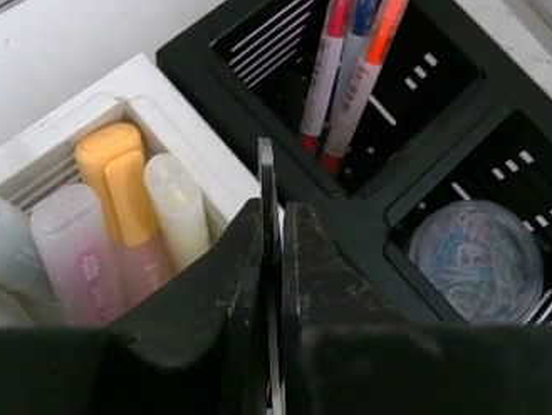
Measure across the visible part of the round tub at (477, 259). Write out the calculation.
Actual size ≈ 6.0 cm
Edges: (440, 210), (531, 313)
Apparent size = sqrt((531 - 440)^2 + (313 - 210)^2) = 137 px
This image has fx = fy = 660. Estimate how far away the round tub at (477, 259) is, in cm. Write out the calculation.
Distance from the camera = focal length * actual size / apparent size = 660 * 6.0 / 137 = 28.9 cm
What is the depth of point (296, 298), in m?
0.090
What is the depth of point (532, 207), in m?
0.291
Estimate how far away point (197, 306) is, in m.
0.086
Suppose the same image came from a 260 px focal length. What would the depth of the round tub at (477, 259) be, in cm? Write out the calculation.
Distance from the camera = focal length * actual size / apparent size = 260 * 6.0 / 137 = 11.4 cm
